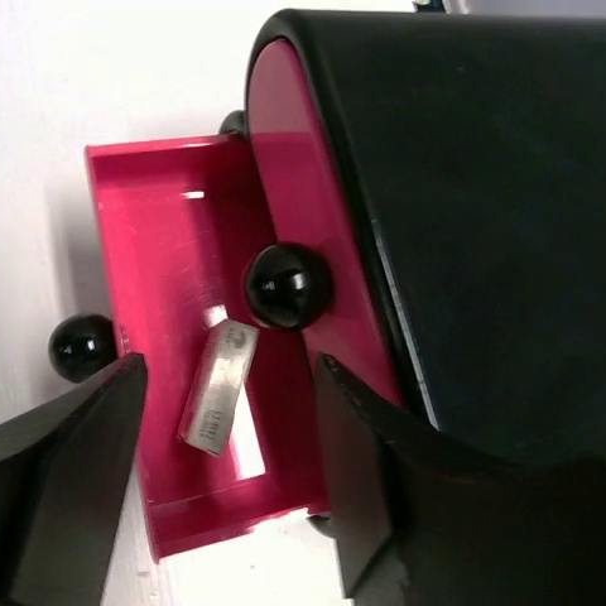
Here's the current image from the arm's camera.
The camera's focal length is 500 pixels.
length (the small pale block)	5.3 centimetres
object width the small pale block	2.0 centimetres
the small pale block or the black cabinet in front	The black cabinet
